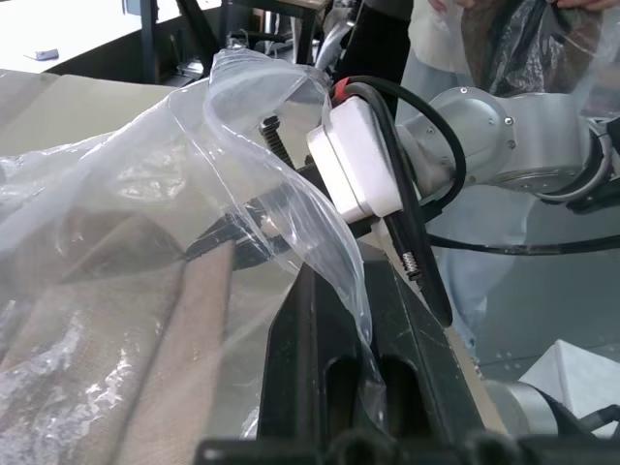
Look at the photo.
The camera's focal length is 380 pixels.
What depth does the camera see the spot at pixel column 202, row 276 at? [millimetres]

roughly 192 millimetres

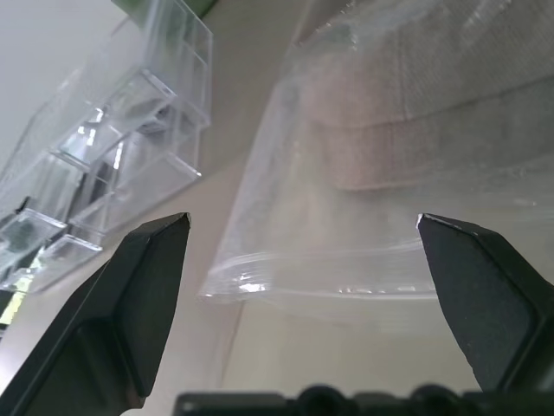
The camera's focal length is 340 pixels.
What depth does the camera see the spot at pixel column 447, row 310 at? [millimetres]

roughly 88 millimetres

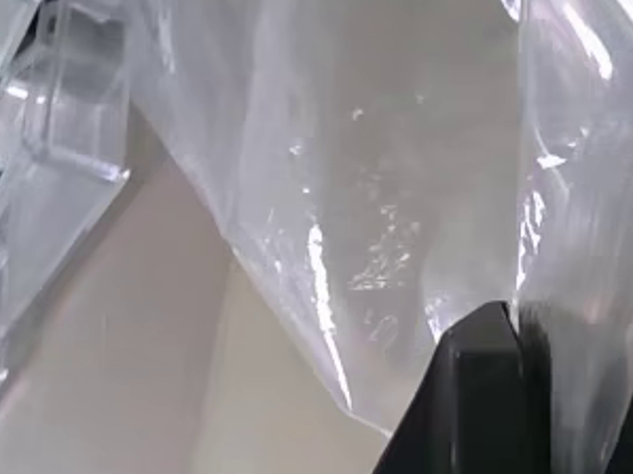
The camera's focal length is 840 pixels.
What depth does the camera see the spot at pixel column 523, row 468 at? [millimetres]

roughly 63 millimetres

